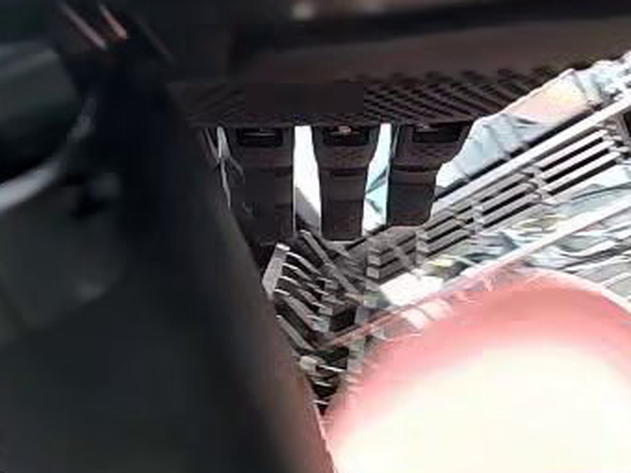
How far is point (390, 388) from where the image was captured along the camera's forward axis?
309 millimetres

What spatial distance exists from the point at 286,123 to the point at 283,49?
0.090 feet

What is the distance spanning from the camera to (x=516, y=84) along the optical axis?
7.0 centimetres

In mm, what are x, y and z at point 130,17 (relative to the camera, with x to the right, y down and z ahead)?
(-16, -19, 51)

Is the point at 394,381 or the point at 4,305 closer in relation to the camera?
the point at 4,305

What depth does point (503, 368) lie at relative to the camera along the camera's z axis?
0.918ft

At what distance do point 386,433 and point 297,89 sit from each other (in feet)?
0.876

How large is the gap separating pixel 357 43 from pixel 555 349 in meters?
0.247

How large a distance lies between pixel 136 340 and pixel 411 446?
0.878 ft

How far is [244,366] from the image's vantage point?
0.211ft

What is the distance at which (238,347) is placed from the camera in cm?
6.4

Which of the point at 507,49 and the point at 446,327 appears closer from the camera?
the point at 507,49

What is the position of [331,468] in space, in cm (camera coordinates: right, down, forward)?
(0.3, 4.0, 9.4)

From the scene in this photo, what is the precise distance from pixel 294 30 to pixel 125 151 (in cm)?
1.9

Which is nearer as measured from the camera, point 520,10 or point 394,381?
point 520,10

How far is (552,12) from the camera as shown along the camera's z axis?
53 mm

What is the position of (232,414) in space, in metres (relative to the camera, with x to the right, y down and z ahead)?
(-0.010, 0.021, 0.064)

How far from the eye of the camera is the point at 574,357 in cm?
25.7

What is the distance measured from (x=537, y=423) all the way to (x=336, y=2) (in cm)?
25.9

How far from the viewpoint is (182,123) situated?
0.061 meters

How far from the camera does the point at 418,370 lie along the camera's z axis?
0.303 m
